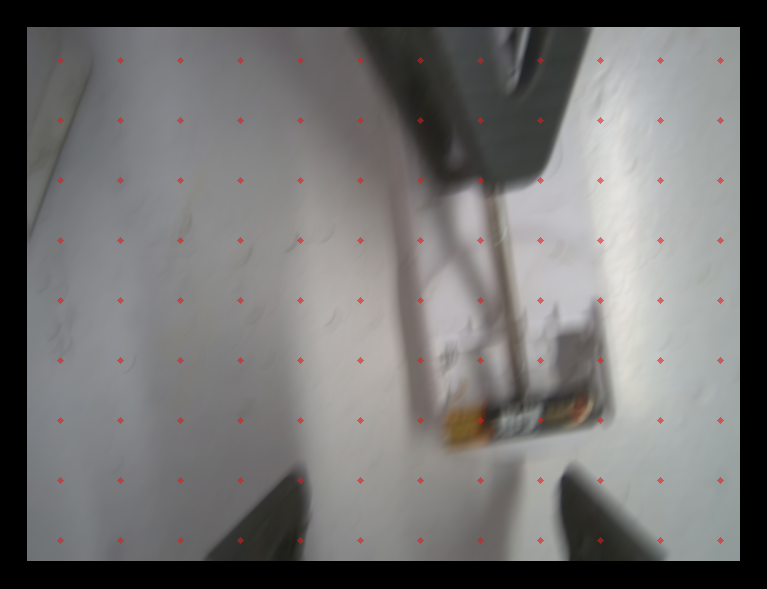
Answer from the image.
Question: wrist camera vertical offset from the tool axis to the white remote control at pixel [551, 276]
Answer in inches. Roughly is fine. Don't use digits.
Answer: two inches up

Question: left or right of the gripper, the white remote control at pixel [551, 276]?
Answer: right

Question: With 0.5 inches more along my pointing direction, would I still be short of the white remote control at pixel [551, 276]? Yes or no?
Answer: yes

